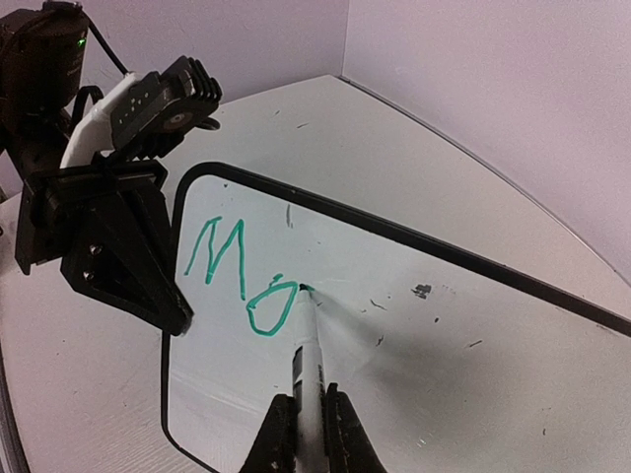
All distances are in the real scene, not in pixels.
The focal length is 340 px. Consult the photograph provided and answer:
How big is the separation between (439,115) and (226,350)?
59.5 centimetres

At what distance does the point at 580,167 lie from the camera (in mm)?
392

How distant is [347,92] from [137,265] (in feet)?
1.970

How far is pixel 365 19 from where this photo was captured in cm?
61.5

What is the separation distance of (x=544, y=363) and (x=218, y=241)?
0.144 metres

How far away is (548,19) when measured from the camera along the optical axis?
329 millimetres

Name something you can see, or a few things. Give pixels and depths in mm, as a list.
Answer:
- white marker [307, 360]: 97 mm

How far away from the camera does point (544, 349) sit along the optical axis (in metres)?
0.102

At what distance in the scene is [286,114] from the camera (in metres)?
0.564

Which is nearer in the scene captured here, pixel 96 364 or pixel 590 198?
pixel 96 364

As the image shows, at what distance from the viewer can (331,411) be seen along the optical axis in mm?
80

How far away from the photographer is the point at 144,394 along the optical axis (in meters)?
0.254

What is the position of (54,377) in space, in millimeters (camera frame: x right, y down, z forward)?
(-247, 137, 249)

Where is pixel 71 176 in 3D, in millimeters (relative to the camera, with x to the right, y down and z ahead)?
(-118, -30, 140)

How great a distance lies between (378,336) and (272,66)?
0.656 meters

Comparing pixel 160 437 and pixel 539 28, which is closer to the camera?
pixel 160 437

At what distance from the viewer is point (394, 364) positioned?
127 millimetres

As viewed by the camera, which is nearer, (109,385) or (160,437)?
(160,437)
